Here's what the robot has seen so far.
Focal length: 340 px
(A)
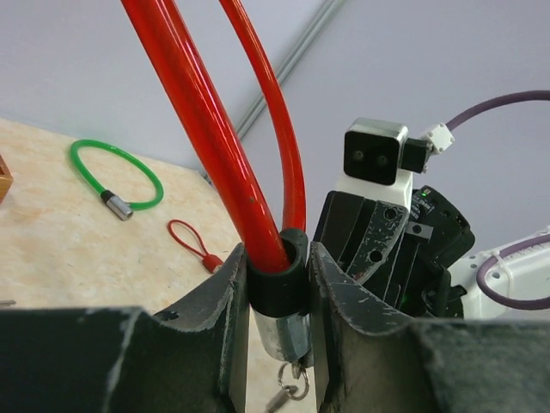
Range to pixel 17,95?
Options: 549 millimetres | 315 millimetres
549 millimetres
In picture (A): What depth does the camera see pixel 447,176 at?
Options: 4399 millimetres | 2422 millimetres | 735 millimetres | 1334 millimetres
735 millimetres
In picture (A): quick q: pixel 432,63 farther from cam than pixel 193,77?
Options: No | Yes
Yes
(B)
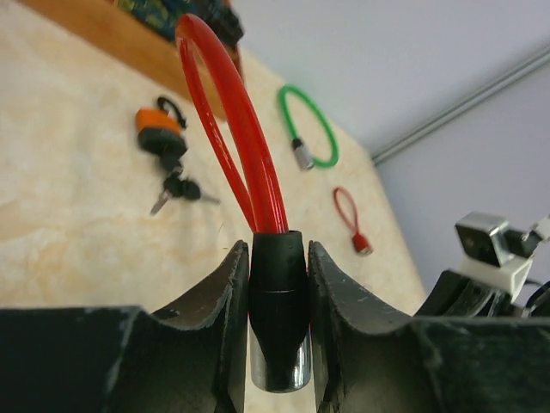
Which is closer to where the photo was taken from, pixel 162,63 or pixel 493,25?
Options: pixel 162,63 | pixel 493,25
pixel 162,63
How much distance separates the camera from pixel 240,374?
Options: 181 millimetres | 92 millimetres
92 millimetres
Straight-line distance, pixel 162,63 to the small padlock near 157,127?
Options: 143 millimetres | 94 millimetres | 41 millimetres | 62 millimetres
94 millimetres
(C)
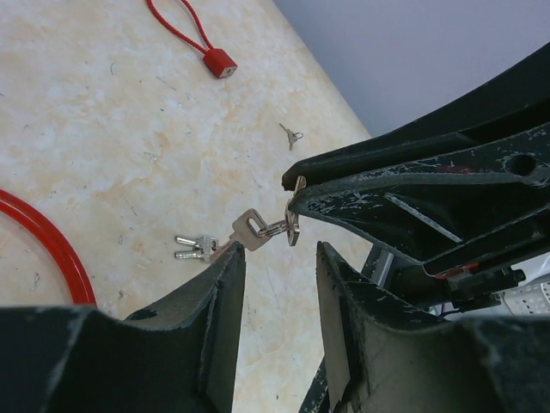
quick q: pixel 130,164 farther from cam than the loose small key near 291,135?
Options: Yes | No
No
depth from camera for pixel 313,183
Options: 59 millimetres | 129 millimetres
129 millimetres
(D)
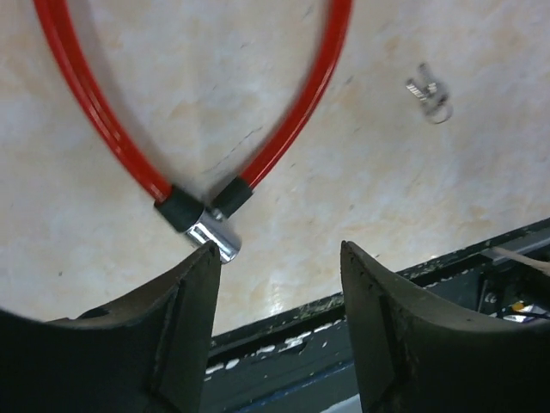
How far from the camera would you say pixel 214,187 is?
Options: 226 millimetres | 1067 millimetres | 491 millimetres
226 millimetres
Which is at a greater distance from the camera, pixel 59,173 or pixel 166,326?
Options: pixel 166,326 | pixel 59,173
pixel 59,173
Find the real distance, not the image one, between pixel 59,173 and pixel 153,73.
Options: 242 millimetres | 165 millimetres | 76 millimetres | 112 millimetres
76 millimetres
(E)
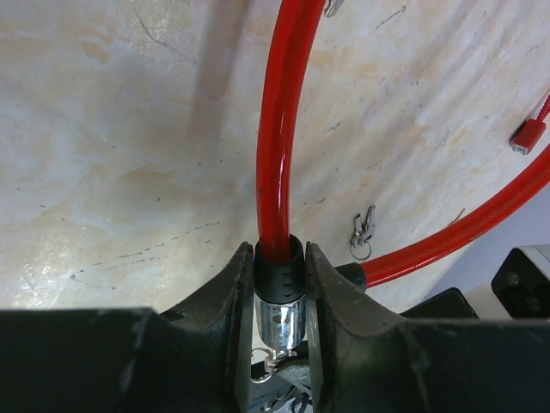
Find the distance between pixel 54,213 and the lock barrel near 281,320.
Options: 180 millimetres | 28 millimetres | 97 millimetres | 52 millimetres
97 millimetres
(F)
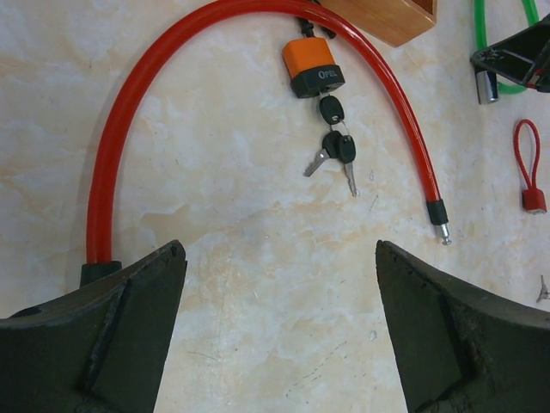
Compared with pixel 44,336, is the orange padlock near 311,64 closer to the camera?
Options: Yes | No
No
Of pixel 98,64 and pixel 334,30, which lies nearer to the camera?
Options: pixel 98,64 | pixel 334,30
pixel 98,64
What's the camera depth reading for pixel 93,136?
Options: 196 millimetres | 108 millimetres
196 millimetres
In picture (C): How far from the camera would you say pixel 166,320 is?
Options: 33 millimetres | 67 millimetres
67 millimetres
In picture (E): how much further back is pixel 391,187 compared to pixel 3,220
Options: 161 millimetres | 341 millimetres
161 millimetres
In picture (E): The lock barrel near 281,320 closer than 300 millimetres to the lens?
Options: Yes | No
Yes
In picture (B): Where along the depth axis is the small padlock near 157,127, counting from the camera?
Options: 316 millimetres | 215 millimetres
316 millimetres
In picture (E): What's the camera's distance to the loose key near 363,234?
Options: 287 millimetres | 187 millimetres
287 millimetres
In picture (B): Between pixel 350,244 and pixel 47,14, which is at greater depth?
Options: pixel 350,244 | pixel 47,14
pixel 350,244
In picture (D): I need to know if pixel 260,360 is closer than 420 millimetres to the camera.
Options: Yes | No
Yes
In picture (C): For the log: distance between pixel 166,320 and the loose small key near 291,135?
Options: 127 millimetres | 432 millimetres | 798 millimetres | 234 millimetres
432 millimetres
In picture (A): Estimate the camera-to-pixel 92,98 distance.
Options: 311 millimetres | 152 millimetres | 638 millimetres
638 millimetres
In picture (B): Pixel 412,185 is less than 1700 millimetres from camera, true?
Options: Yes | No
Yes
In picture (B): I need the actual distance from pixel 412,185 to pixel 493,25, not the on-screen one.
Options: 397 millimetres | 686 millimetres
397 millimetres
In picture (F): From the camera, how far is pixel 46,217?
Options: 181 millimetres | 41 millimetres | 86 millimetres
181 millimetres
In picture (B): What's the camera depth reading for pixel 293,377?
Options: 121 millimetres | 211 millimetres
121 millimetres
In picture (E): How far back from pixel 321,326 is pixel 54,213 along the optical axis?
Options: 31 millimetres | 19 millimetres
31 millimetres
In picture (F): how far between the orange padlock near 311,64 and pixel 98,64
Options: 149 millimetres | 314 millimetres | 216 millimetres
149 millimetres
